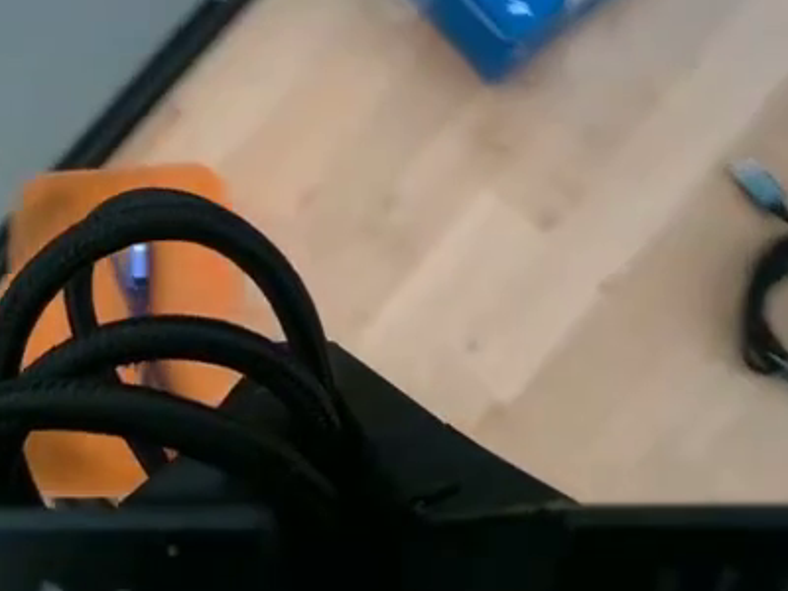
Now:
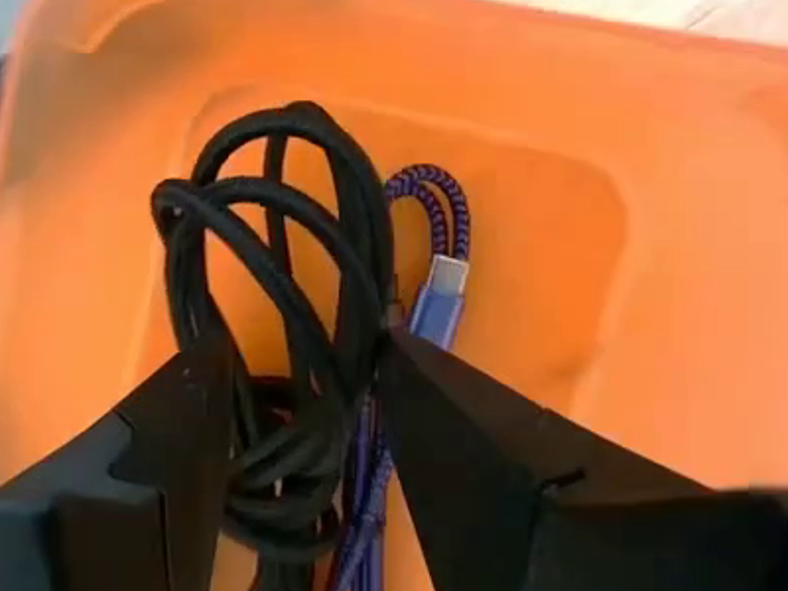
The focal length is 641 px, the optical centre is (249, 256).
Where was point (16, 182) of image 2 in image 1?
[23, 240]
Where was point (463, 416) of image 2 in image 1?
on the gripper
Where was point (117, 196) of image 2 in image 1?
hidden
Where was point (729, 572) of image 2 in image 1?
on the gripper
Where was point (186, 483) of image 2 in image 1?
on the gripper
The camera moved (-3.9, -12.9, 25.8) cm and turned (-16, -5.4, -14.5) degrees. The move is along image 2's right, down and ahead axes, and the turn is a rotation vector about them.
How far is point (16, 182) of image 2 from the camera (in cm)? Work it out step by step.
Match in image 1: (23, 240)
Lens distortion: small
With the camera's turn undone = (23, 240) rotated by (16, 5.4, 14.5) degrees = (112, 8)
Shift in y = 8 - 182 = -174 px
Pixels from centre = 8 - 256 = -248 px
Depth = (focal length * move down - pixels from centre * move ahead) / shift = (641 * (-12.9) - (-248) * 25.8) / (-174) = (-8268.9 - (-6398.4)) / (-174) = -1870.5 / (-174) = 10.8 cm
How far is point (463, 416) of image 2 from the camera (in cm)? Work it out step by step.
Match in image 1: it moves with the camera, so can't triangulate
Estimated depth ~ 7.4 cm
